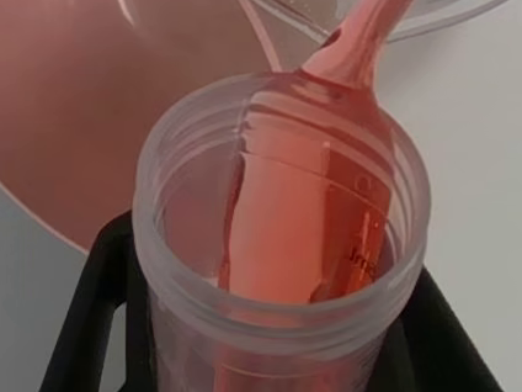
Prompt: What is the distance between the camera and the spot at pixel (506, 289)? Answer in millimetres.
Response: 302 mm

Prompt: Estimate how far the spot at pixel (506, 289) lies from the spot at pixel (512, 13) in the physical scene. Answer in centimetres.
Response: 10.8 cm

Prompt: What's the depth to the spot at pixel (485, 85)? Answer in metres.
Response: 0.256 m

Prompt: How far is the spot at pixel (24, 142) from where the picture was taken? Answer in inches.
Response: 11.5 in

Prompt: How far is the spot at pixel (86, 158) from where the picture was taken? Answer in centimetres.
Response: 29.9 cm

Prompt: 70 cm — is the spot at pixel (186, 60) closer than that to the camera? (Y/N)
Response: Y

